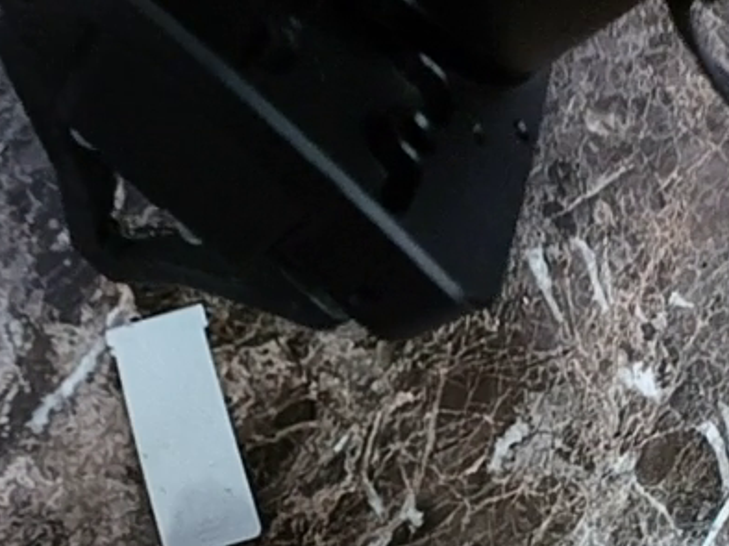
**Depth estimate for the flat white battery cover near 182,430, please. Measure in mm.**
150 millimeters

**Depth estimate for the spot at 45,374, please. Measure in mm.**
151 millimeters

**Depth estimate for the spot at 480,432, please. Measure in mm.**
160 millimeters

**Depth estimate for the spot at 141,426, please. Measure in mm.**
149 millimeters

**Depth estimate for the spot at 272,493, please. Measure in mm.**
147 millimeters

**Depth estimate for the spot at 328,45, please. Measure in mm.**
64 millimeters

